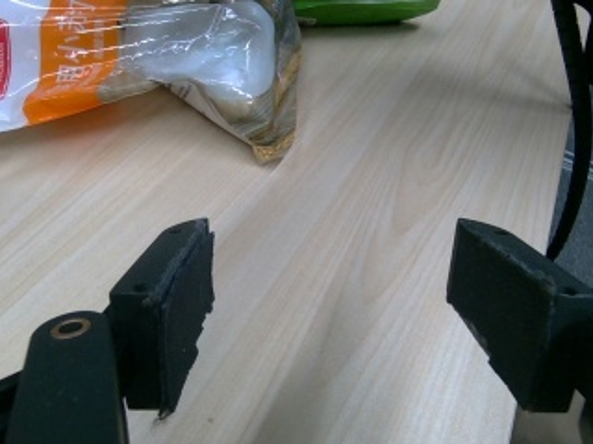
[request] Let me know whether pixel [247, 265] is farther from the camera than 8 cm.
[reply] Yep.
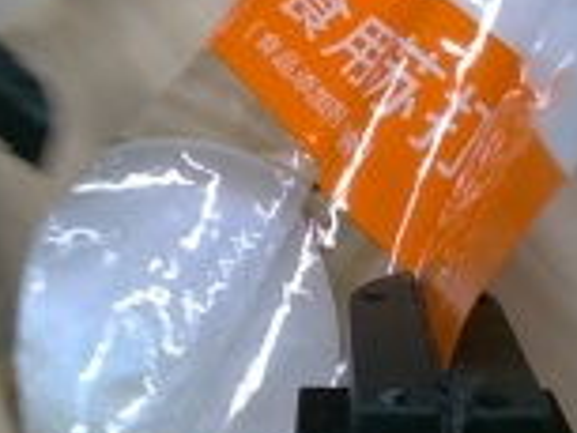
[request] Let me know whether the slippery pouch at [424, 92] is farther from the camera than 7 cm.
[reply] Yep.
